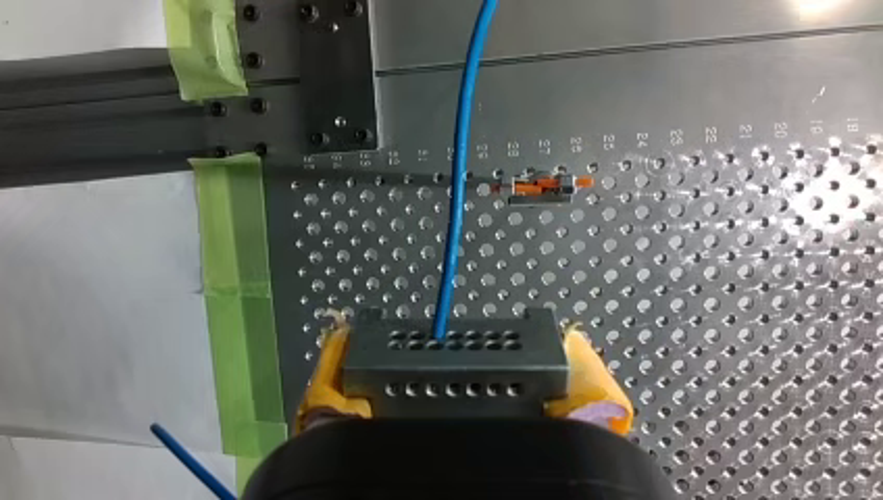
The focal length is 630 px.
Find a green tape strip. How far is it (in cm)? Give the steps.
Location: (192, 38)
Edge pixels: (169, 53), (237, 43)
Apparent span = sqrt((237 - 169)**2 + (53 - 43)**2) = 69 px
Actual span ~ 4.8 cm
Depth = focal length * actual span / apparent span = 630 * 4.8 / 69 = 43.8 cm
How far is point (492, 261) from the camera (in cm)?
41.6
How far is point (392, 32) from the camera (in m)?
0.408
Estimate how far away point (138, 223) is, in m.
0.456
